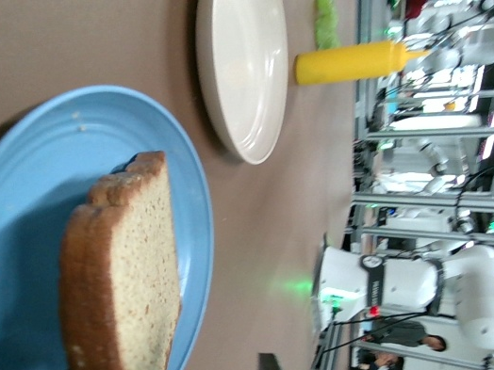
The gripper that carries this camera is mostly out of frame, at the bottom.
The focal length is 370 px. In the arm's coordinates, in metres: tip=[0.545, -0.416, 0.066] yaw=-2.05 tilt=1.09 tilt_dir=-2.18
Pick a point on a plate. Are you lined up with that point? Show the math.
Plate: at (2, 358)
Spot straight below the gripper: (167, 364)
Error right in the picture ≈ -0.041 m
Error up in the picture ≈ 0.009 m
Picture right, in the arm's axes = (cos(yaw), sin(yaw)) = (cos(-2.05), sin(-2.05)) = (-0.461, -0.887)
Picture up, in the arm's axes = (-sin(yaw), cos(yaw)) = (0.887, -0.461)
Move = error right · picture right + error up · picture up = -0.041 · (-0.461, -0.887) + 0.009 · (0.887, -0.461) = (0.027, 0.032) m
Target = tip + move = (0.545, -0.416) + (0.027, 0.032) = (0.572, -0.384) m
Length of the move = √(0.027² + 0.032²) = 0.042 m
Lined up (within 0.02 m)? 0.042 ≥ 0.02, so no
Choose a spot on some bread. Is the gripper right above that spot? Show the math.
Bread: at (119, 280)
Spot straight below the gripper: (167, 364)
Error right in the picture ≈ -0.047 m
Error up in the picture ≈ 0.058 m
Picture right, in the arm's axes = (cos(yaw), sin(yaw)) = (cos(-2.05), sin(-2.05)) = (-0.461, -0.887)
Picture up, in the arm's axes = (-sin(yaw), cos(yaw)) = (0.887, -0.461)
Move = error right · picture right + error up · picture up = -0.047 · (-0.461, -0.887) + 0.058 · (0.887, -0.461) = (0.073, 0.015) m
Target = tip + move = (0.545, -0.416) + (0.073, 0.015) = (0.618, -0.401) m
Length of the move = √(0.073² + 0.015²) = 0.075 m
Lined up (within 0.02 m)? 0.075 ≥ 0.02, so no
